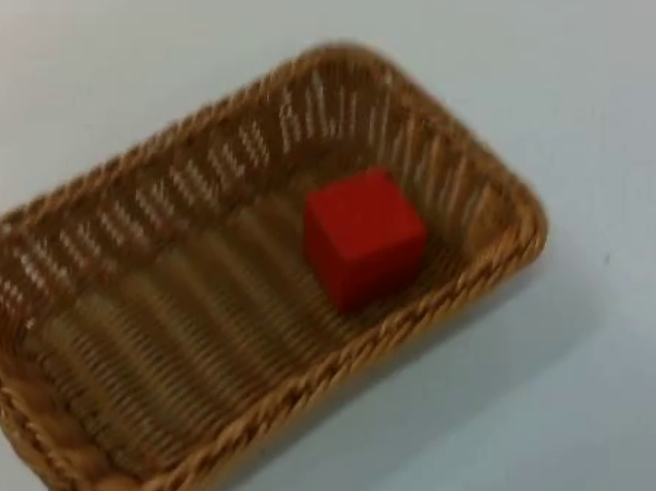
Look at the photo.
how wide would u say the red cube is approx. 6.9 centimetres
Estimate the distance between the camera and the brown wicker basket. approx. 50.0 centimetres
